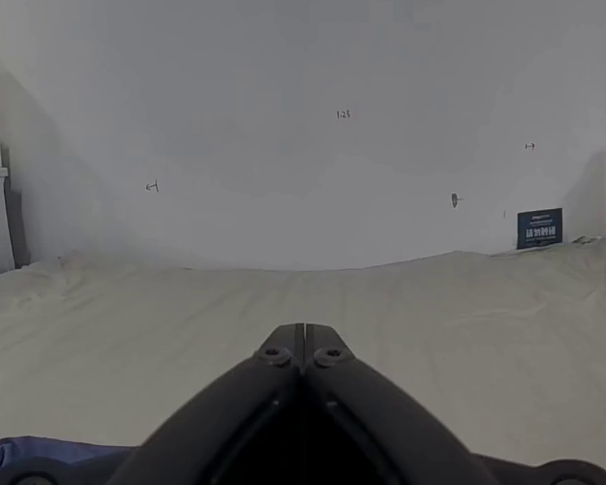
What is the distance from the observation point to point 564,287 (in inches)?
31.39

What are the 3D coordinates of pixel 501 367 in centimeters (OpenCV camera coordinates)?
(31.9, 21.8, 58.1)

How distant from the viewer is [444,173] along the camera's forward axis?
115.5cm

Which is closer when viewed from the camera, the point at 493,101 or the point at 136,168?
the point at 493,101

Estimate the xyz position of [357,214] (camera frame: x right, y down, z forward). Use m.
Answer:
(0.168, -0.084, 1.207)

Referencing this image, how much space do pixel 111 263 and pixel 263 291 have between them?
0.585 meters

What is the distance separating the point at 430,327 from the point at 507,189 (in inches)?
25.75

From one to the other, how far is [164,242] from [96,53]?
2.355 feet

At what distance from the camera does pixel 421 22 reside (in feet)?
3.417

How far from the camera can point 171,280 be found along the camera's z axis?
1.094 meters

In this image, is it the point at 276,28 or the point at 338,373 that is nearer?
the point at 338,373

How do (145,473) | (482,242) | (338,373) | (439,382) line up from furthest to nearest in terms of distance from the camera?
(482,242)
(439,382)
(338,373)
(145,473)

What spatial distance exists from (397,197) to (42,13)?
150.8 cm

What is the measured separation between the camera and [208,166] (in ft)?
3.982

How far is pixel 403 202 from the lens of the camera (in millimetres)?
1187

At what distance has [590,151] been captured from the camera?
3.574ft

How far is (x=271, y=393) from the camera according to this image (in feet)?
0.280

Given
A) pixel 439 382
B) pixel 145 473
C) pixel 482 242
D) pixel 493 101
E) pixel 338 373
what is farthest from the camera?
pixel 482 242

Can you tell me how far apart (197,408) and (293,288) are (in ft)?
3.132

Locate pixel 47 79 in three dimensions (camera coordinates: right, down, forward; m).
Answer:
(-0.982, -0.568, 1.194)

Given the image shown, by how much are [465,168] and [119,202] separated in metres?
1.161

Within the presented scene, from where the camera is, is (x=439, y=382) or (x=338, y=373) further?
(x=439, y=382)

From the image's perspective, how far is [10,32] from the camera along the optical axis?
1159mm
